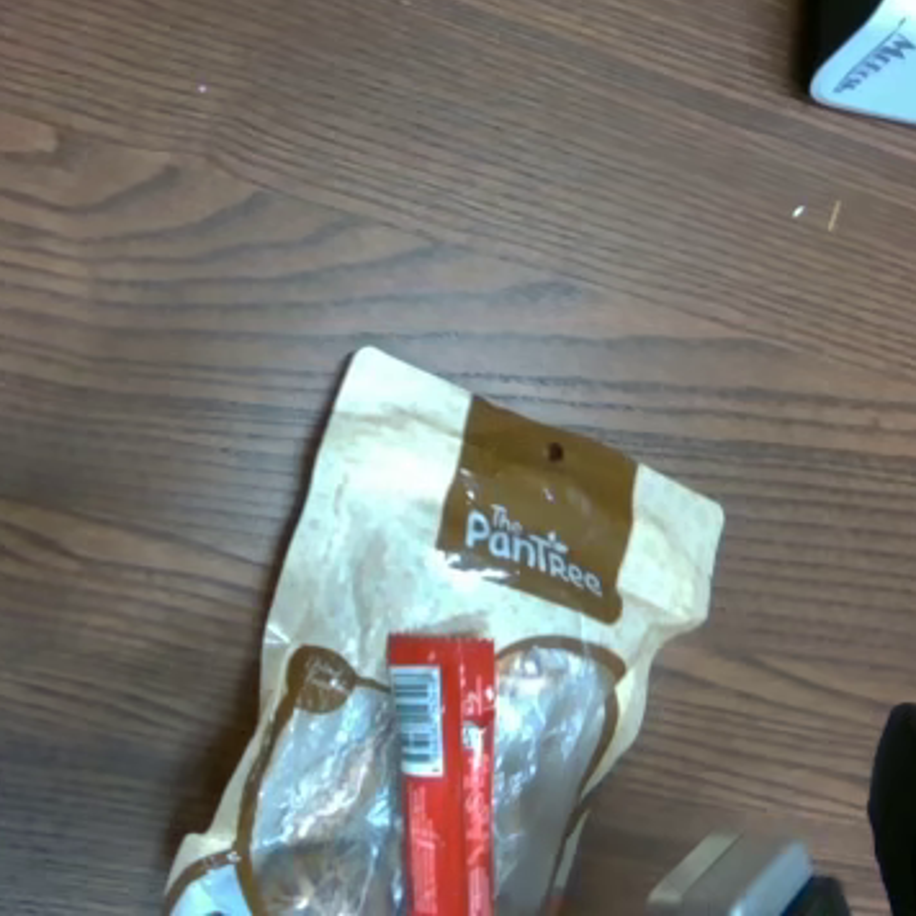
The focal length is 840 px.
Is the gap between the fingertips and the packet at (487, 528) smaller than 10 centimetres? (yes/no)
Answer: no
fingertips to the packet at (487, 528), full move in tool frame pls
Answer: 2.3 centimetres to the right, then 7.4 centimetres down, then 17.1 centimetres forward
